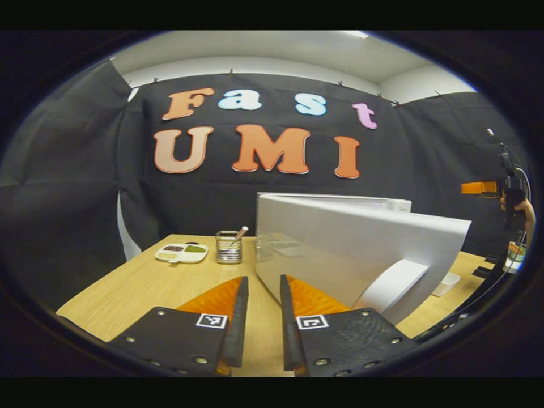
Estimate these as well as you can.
[INFO] closer: the divided dish seen at x=181, y=252 or the point at x=370, y=278: The point at x=370, y=278
[INFO] range to the stick seen at x=243, y=232: 47.3 centimeters
[INFO] less depth (the point at x=314, y=206 vs the point at x=212, y=113): The point at x=314, y=206
[INFO] distance from camera to the point at x=184, y=273: 38.9 centimeters
[INFO] camera range to the point at x=383, y=92: 119.5 centimeters
[INFO] the point at x=327, y=122 distance to camera: 89.7 centimeters
[INFO] camera-to-point at x=395, y=109 distance: 99.4 centimeters
[INFO] the point at x=212, y=113 distance from the stick seen at x=243, y=232: 76.1 centimeters
